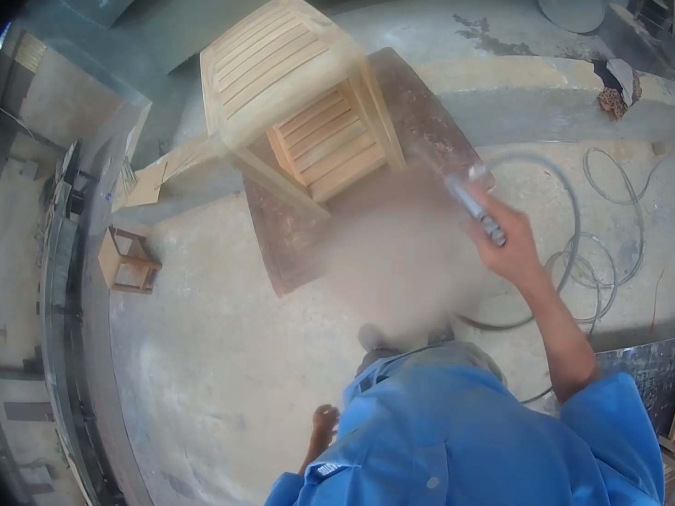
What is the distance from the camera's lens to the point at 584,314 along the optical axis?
0.959m

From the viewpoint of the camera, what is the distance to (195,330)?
1883 mm

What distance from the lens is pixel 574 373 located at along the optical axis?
0.788 ft

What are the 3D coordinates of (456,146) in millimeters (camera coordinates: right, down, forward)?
(343, -319, 744)

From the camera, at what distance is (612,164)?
3.338ft

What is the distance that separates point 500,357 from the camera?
1.102 metres

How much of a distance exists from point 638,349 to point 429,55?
2186mm

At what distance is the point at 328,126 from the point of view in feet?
2.496

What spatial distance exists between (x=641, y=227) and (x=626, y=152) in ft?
1.724

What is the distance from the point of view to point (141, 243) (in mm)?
2257

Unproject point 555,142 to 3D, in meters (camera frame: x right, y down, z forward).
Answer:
(1.245, -0.674, 1.204)

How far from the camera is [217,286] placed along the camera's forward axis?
182.2 cm

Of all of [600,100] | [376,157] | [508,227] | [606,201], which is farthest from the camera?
[606,201]

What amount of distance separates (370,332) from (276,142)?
98.1 cm

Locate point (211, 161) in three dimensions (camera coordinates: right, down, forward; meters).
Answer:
(-0.737, -0.517, 1.460)

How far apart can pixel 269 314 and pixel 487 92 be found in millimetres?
1612

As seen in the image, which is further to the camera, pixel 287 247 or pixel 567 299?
pixel 567 299

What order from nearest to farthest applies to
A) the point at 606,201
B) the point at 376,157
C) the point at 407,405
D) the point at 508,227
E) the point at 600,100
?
the point at 508,227, the point at 407,405, the point at 376,157, the point at 600,100, the point at 606,201

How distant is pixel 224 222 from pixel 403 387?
1.691 m

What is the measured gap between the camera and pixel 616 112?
761 millimetres

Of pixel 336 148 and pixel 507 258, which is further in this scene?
pixel 336 148

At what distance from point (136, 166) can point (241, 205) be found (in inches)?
57.48

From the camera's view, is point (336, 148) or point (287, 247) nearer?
point (336, 148)
